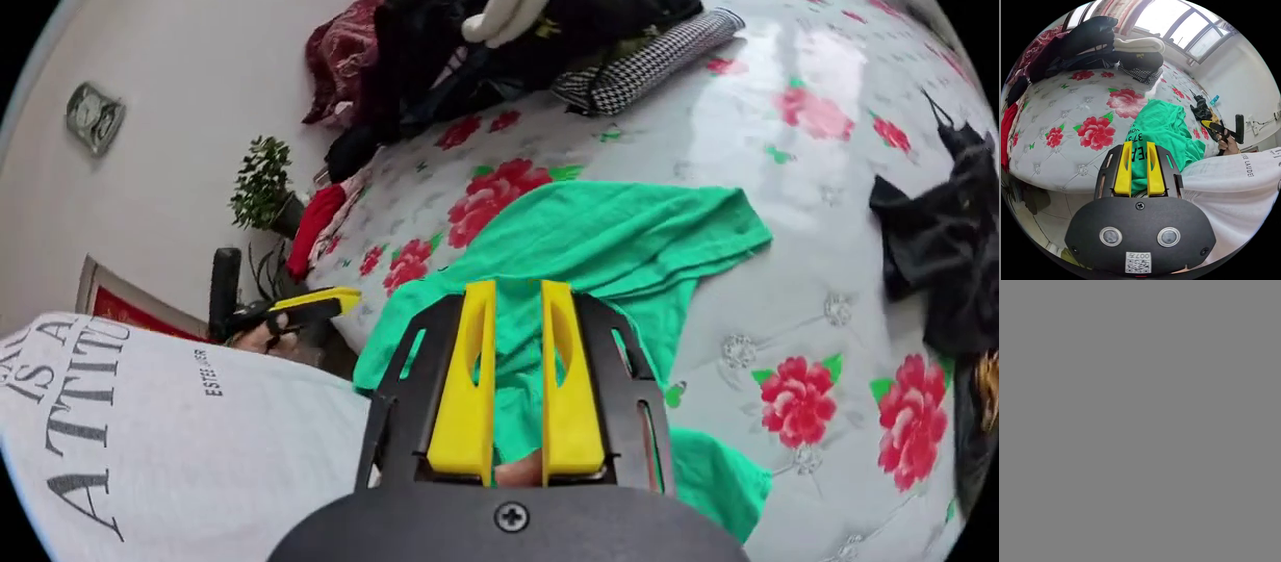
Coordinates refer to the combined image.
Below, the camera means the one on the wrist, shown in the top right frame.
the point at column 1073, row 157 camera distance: 219 mm
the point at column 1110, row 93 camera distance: 365 mm
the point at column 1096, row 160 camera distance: 248 mm
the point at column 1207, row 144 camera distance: 578 mm
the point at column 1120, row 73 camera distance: 459 mm
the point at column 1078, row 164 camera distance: 220 mm
